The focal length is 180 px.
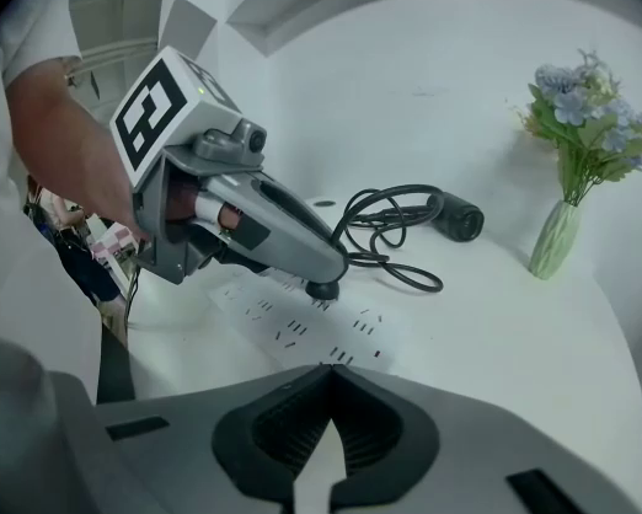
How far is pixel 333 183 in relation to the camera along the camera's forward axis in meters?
0.612

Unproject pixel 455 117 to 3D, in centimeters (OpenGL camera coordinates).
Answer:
(28.3, 31.3, -29.7)

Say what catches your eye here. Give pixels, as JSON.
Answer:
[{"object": "white power strip", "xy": [294, 320]}]

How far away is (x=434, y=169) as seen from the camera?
0.380m

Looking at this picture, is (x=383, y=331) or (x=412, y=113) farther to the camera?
(x=412, y=113)

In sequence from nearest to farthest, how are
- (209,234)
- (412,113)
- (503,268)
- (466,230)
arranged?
(209,234) < (503,268) < (466,230) < (412,113)

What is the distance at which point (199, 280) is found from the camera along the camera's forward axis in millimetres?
275

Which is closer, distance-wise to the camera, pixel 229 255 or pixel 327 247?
pixel 327 247

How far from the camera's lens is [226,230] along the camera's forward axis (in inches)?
4.29

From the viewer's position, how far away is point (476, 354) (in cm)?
12.7

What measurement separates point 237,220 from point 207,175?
0.101 ft

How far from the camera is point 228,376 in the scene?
0.142 meters

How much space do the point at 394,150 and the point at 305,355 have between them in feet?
1.655

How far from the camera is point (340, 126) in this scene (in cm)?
50.6

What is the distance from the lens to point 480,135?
0.279 metres

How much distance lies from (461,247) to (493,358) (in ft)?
0.738

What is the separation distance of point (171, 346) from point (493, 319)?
37.8 cm

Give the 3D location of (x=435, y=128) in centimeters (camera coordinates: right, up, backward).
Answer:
(25.4, 30.1, -33.8)
